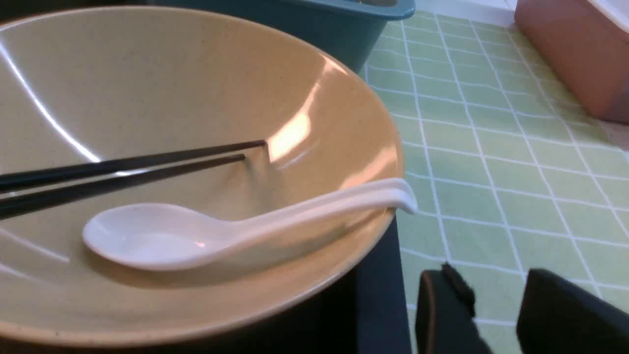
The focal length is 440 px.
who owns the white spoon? Can't tell, nothing in the photo shows who owns it.
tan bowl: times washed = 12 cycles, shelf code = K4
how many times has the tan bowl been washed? It's been washed 12 cycles, per the given info.
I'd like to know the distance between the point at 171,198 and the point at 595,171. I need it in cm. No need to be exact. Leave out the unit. 33
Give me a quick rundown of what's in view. A large tan bowl fills the left side, with a white spoon and a pair of black chopsticks resting in it. Behind it is a teal container, and a reddish-brown object sits at the top right. The surface on the right is pale green with a white grid, and dark gripper fingertips show at the bottom edge.
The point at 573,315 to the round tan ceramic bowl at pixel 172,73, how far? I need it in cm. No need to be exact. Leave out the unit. 25
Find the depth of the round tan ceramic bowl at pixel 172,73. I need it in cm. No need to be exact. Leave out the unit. 27
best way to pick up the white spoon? Grip it gently by the handle near the end that rests on the rim, and lift it clear without knocking the chopsticks.
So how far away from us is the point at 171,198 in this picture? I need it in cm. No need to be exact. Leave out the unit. 26
